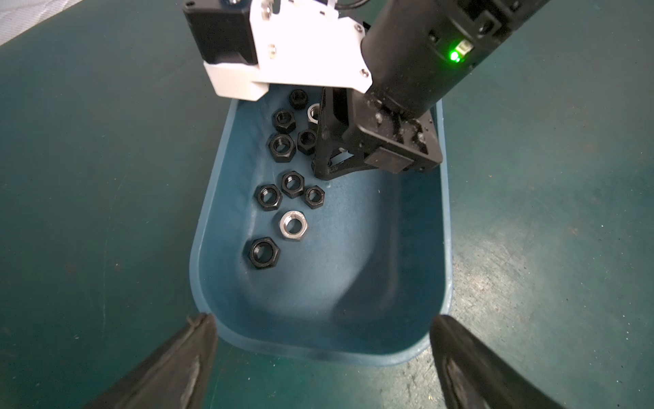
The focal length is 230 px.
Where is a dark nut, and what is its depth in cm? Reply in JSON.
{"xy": [282, 147], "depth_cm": 23.0}
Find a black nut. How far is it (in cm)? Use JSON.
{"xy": [291, 179], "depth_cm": 21.9}
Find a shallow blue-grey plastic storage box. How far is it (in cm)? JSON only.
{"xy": [355, 290], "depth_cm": 19.4}
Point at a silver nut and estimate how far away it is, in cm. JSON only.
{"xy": [294, 215], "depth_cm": 20.3}
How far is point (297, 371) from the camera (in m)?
0.18
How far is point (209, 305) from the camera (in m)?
0.13
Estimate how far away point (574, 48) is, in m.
0.30
